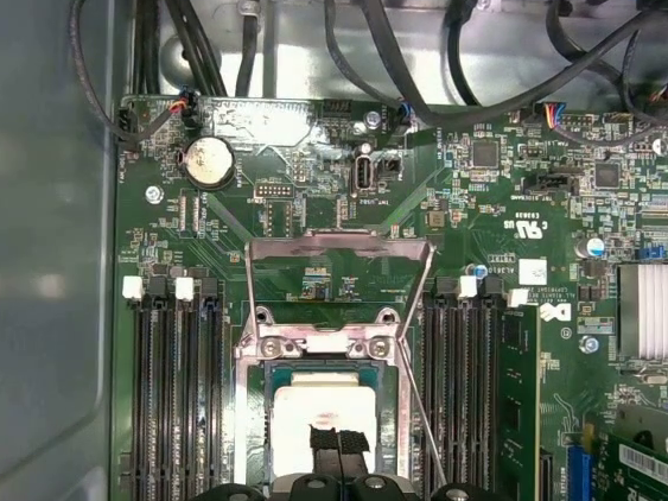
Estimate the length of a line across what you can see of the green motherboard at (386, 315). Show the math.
True size: about 22.8 cm
Edge pixels: (114, 315), (618, 315)
Size in pixels = 618 - 114 = 504 px
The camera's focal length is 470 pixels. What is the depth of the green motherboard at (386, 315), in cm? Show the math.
Distance = focal length * true size / size in pixels = 470 * 22.8 / 504 = 21.3 cm
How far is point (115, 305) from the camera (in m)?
0.202
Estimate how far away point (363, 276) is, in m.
0.210
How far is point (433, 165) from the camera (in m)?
0.213
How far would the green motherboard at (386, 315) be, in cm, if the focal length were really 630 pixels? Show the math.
Distance = focal length * true size / size in pixels = 630 * 22.8 / 504 = 28.5 cm
